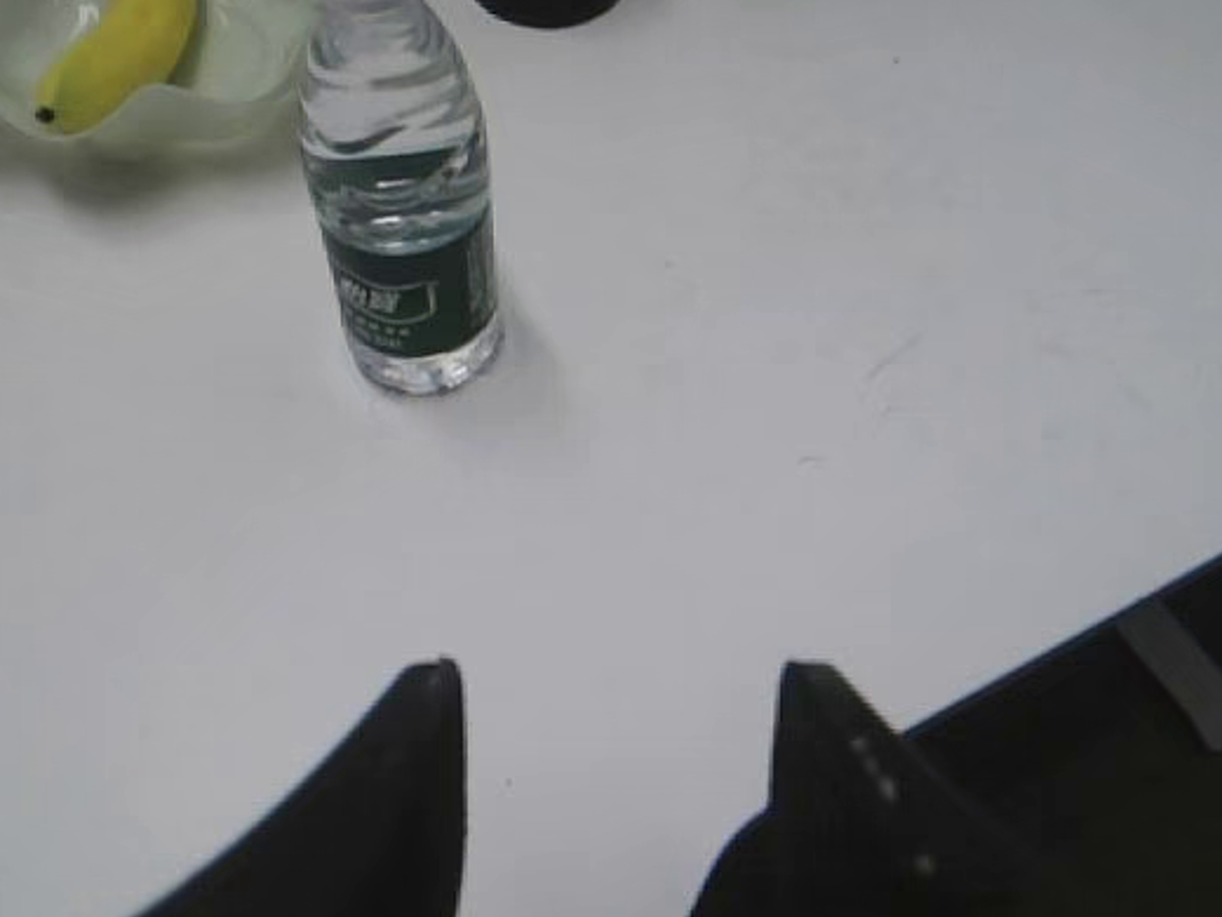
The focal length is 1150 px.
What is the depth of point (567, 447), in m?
0.43
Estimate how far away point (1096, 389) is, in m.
0.45
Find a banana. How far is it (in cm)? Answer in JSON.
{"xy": [144, 31], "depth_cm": 50.0}
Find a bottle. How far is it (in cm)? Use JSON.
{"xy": [393, 125], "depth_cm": 33.7}
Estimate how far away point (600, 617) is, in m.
0.39
